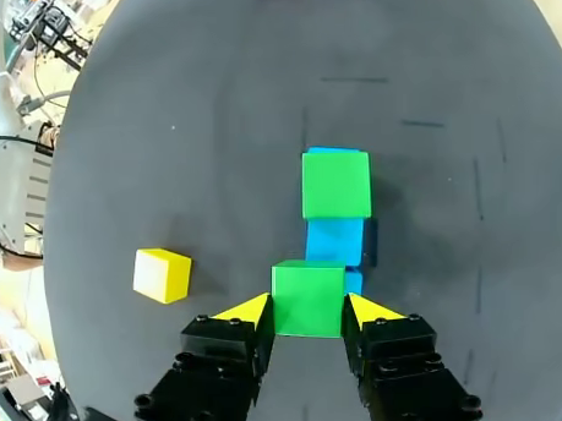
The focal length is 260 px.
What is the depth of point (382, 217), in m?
0.17
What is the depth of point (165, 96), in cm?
19.1
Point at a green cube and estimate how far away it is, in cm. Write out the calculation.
Position in the image: (336, 178)
Opposite edges: (303, 185), (369, 183)
Apparent span = sqrt((369 - 303)^2 + (185 - 183)^2) = 66 px
Physical span ≈ 2.9 cm
Depth = focal length * physical span / apparent span = 260 * 2.9 / 66 = 11.4 cm
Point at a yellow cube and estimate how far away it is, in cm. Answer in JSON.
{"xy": [161, 273], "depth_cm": 13.9}
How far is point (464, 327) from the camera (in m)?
0.15
